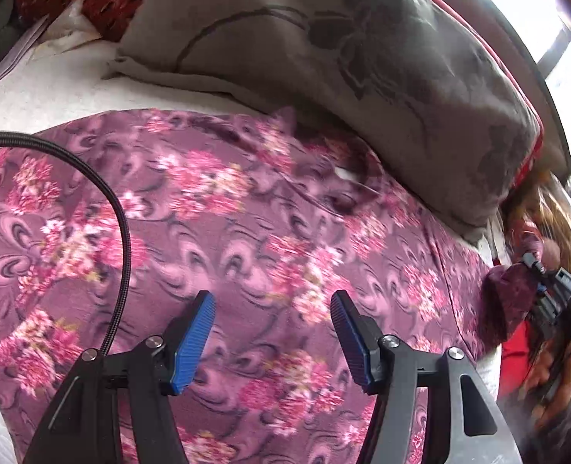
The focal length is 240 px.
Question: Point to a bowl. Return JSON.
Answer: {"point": null}

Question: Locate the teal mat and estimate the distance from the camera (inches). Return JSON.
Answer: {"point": null, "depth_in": null}

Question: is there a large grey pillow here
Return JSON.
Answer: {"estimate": true}

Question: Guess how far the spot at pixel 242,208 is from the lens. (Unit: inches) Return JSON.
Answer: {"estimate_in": 5.5}

